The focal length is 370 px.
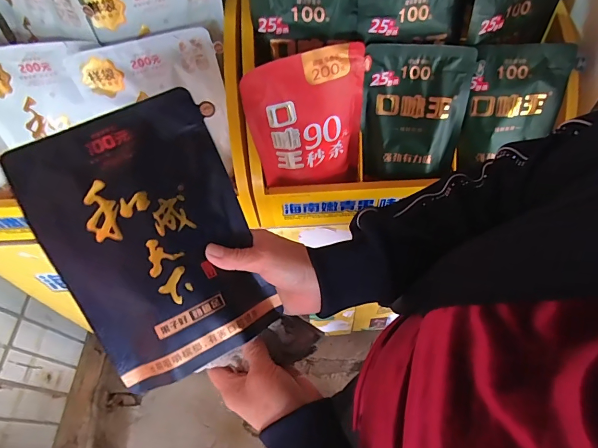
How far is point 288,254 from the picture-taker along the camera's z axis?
1.085 ft

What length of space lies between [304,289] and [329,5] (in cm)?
37.5

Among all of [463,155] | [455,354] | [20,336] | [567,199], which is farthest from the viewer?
[20,336]

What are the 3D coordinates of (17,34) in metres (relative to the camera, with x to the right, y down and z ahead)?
(-0.397, -0.270, 0.573)

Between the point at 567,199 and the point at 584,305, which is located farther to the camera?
the point at 567,199

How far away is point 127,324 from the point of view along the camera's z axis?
0.325 m

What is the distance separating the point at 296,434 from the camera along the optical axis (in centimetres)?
29.4

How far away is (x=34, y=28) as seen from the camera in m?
0.533

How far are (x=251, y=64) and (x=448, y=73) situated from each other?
0.921ft

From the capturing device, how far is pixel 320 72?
471 mm

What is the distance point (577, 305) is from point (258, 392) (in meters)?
0.247

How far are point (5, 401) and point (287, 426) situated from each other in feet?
2.877

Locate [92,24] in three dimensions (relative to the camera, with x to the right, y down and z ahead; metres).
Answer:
(-0.253, -0.248, 0.489)

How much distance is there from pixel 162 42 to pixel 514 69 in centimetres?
48.6

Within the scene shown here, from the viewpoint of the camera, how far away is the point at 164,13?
49.6 cm

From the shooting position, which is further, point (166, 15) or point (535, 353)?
point (166, 15)

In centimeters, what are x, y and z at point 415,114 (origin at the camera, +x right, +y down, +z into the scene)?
(17.7, -16.7, 54.6)

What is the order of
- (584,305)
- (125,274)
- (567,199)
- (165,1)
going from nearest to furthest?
(584,305)
(567,199)
(125,274)
(165,1)

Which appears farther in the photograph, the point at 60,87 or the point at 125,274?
the point at 60,87

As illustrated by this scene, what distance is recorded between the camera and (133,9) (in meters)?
0.488

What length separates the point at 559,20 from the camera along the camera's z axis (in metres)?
0.548

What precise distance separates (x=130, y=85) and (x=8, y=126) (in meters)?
0.188

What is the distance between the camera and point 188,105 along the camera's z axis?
1.138 ft
